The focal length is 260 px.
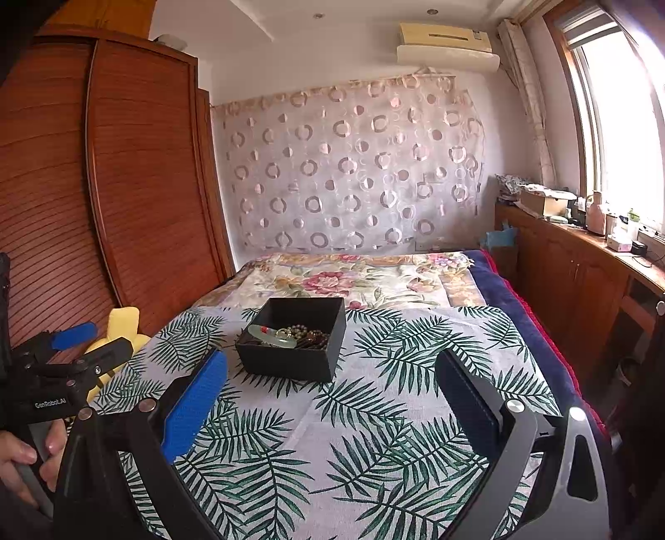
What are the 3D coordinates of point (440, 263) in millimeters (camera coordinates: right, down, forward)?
(605, -95, 1324)

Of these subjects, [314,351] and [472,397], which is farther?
[314,351]

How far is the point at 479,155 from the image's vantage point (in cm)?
169.2

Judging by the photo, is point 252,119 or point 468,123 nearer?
point 468,123

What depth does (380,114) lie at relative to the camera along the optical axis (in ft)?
5.69

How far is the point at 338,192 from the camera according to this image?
2.08 metres

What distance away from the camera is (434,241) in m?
2.08

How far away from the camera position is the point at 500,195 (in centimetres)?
177.9

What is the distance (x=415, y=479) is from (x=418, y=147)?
214.8cm

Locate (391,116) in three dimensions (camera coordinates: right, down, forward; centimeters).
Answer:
(49.1, -132.7, 172.7)

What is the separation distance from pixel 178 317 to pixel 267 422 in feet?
1.26

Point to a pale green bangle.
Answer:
(272, 337)

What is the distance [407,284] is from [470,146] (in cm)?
148.5

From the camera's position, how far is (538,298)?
1.26 m

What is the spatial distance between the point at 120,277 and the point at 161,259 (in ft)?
0.85

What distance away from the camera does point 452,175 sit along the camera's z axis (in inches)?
71.51

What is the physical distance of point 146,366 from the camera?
35.7 centimetres

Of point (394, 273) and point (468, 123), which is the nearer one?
point (394, 273)
